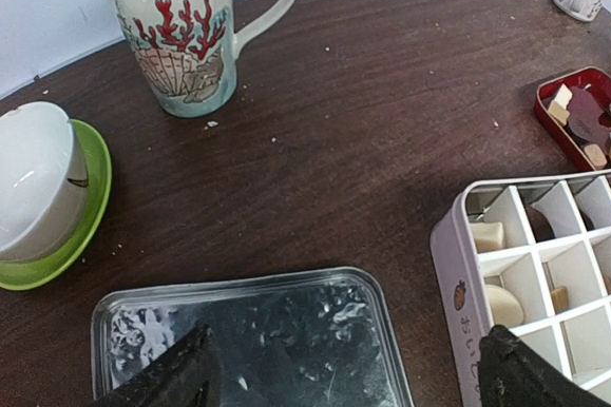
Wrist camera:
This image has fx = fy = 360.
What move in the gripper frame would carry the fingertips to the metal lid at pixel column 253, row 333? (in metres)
0.058 m left, 0.085 m down and 0.070 m forward

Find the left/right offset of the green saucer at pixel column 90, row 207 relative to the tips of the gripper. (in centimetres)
18.2 cm left

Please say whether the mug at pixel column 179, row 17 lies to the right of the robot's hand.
No

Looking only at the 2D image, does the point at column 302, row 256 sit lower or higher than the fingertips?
Higher

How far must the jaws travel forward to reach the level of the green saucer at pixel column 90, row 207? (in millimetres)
108 mm

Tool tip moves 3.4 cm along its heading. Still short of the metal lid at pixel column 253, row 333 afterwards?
Yes

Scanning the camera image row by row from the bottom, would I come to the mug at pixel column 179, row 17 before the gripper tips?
No

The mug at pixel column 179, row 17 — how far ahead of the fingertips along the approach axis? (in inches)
5.9 in

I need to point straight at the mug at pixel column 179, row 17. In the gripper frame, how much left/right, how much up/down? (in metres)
0.107 m left and 0.091 m up

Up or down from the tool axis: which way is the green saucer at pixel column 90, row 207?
Down

